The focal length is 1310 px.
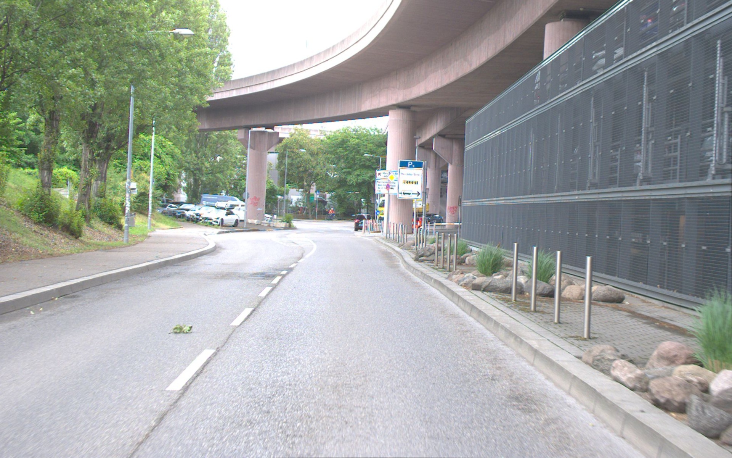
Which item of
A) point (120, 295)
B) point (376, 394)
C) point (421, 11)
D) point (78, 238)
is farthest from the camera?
point (421, 11)

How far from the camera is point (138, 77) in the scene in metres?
43.7

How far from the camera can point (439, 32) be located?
6928 cm

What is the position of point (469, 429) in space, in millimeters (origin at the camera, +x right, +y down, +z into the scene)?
(741, 1421, 9133)

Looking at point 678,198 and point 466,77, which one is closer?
point 678,198

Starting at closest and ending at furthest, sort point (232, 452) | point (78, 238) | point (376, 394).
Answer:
point (232, 452), point (376, 394), point (78, 238)

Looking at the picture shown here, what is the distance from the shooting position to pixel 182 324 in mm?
16868

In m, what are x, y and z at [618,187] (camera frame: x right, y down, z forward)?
(5.47, -0.78, 28.01)

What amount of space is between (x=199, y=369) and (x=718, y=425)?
18.2ft

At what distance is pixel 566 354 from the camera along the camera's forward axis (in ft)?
41.3

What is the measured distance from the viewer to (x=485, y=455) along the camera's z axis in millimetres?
8167

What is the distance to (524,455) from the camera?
26.7 ft

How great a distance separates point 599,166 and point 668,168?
6.84m

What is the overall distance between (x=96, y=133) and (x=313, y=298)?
34.0 metres

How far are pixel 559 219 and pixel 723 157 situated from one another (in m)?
16.2

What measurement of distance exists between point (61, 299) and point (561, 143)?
61.2 ft

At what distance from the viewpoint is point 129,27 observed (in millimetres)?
35588

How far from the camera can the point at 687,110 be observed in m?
22.2

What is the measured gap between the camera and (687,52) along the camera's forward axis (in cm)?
2219

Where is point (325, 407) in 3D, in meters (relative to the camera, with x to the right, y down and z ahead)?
(-0.30, 1.40, 10.10)

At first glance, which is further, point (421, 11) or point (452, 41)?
point (452, 41)

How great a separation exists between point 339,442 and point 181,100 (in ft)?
150

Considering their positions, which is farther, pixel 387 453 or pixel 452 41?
pixel 452 41
